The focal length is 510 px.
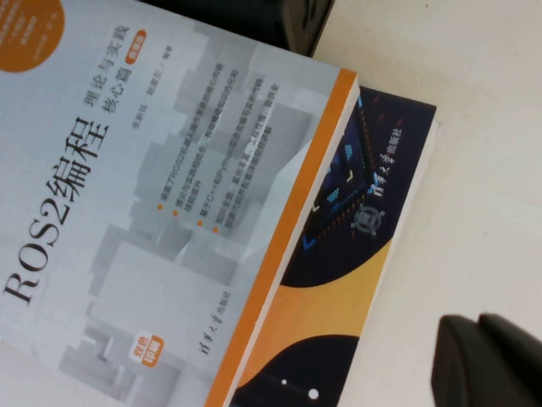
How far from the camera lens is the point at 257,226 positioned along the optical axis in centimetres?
24.2

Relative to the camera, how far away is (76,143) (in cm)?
26.0

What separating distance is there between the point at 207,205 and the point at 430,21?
191mm

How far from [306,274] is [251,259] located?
3.2cm

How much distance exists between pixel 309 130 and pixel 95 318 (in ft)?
0.448

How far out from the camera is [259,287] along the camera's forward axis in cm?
23.8

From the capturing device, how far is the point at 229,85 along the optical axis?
25.4 centimetres

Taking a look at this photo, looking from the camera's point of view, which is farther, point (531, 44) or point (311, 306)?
point (531, 44)

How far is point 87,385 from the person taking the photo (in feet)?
0.805

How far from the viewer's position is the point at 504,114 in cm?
30.7

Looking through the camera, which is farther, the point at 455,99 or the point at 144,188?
the point at 455,99

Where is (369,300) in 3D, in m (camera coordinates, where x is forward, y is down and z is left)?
(0.250, 0.042, -0.049)

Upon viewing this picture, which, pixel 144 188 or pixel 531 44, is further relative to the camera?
pixel 531 44

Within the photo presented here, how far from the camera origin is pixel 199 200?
0.247m

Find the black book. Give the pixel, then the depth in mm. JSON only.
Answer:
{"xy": [346, 279], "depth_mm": 253}

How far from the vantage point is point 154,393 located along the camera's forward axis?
0.240m

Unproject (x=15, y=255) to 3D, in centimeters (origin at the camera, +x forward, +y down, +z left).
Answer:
(25.7, 2.0, 12.5)

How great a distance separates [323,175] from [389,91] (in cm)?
9.4
